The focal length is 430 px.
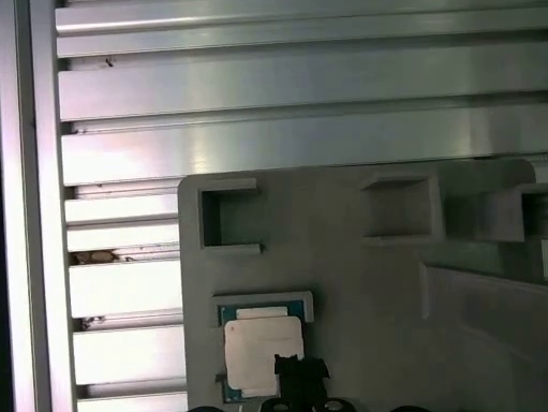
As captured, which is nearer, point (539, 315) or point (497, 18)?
point (539, 315)

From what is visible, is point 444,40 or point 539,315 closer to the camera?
point 539,315

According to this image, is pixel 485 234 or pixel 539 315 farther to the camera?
pixel 485 234

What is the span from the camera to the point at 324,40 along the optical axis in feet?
0.873

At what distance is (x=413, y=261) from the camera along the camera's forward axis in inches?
9.94

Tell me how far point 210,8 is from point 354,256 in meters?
0.177

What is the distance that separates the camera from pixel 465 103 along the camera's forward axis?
0.874 feet

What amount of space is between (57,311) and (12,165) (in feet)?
0.303

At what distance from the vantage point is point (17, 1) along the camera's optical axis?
0.260 m

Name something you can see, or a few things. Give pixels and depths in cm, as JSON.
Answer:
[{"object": "cpu", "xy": [262, 356], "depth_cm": 23.2}]

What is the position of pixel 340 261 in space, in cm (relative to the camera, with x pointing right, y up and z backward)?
(3.9, -3.3, -25.1)

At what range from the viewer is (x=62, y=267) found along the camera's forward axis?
0.254m

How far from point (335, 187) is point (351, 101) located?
5.6cm

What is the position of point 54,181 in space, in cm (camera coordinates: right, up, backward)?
(-13.3, 1.5, -25.6)

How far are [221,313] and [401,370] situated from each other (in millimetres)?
112

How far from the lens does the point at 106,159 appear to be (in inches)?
10.13

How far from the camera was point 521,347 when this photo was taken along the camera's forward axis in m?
0.151

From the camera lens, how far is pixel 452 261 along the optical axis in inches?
10.00
